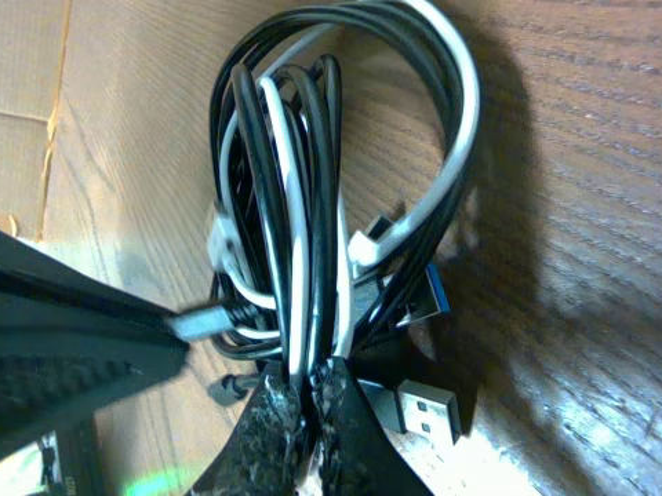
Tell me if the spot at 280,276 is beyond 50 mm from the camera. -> Yes
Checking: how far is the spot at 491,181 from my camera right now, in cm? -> The spot at 491,181 sits about 9.9 cm away.
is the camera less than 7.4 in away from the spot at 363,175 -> Yes
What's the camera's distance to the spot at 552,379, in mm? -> The depth is 87 mm.
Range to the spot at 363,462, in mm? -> Around 61 mm.
